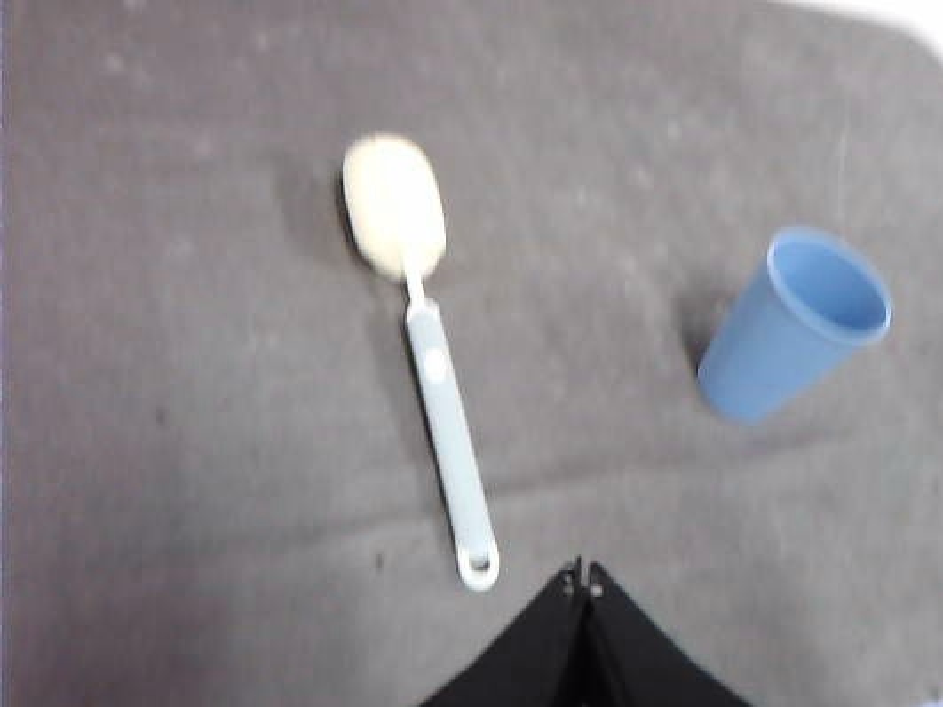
For a two-finger grasp, how wide is the cup in meters? Answer in JSON.
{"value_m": 0.070}
Tell me the distance from the camera to the cup. (Unit: meters) Answer in JSON.
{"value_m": 0.455}
I'd like the real length of the cup, please. (Unit: meters) Answer in JSON.
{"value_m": 0.123}
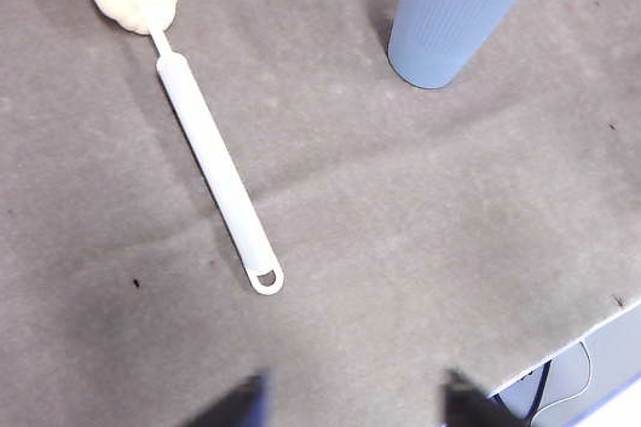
For a two-finger grasp, how wide is the handle in meters? Answer in JSON.
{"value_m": 0.019}
Tell me the distance from the camera to the handle. (Unit: meters) Answer in JSON.
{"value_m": 0.338}
I'd like the real length of the handle, please. (Unit: meters) Answer in JSON.
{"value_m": 0.168}
